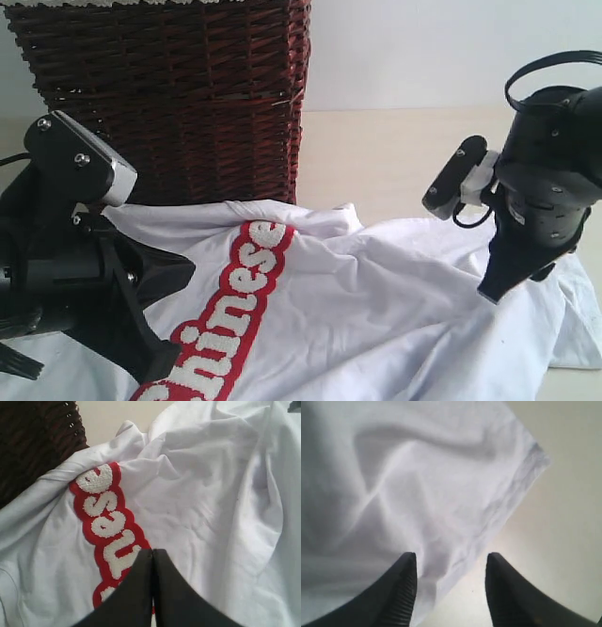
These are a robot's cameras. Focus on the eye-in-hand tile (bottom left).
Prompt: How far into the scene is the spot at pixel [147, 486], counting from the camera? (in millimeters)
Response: 308 mm

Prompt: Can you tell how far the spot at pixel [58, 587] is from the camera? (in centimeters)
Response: 24.9 cm

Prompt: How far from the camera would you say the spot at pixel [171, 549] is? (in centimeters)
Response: 27.5 cm

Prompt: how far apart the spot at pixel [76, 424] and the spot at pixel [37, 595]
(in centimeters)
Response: 21.3 cm

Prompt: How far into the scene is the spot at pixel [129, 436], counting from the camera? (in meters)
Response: 0.314 m

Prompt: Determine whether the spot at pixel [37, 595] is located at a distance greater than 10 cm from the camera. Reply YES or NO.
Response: YES

